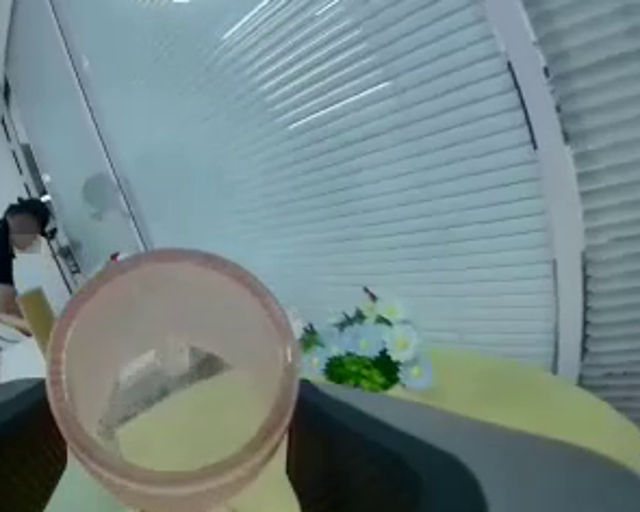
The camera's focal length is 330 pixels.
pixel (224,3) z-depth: 0.50 meters.
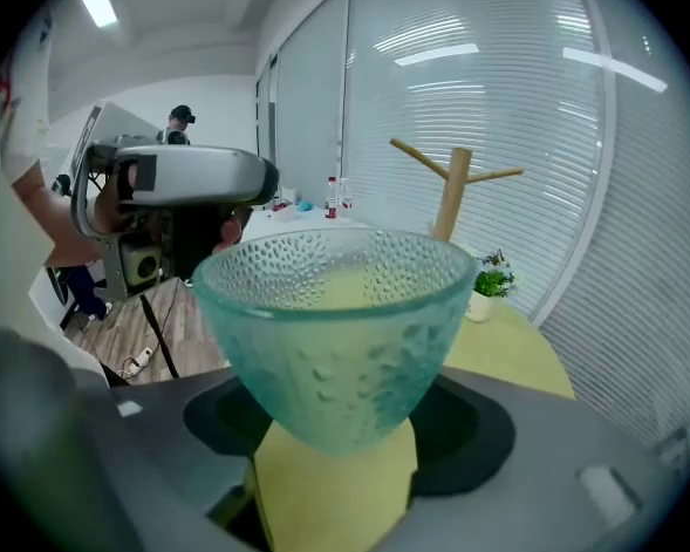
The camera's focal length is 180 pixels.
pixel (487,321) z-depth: 0.40 meters.
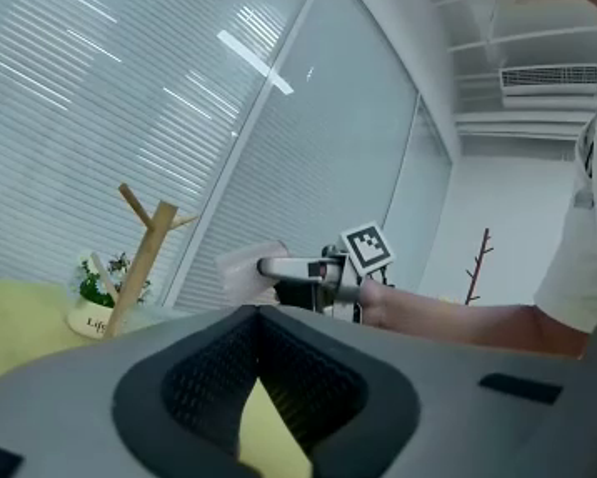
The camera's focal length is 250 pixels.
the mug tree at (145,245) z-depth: 0.23 meters.
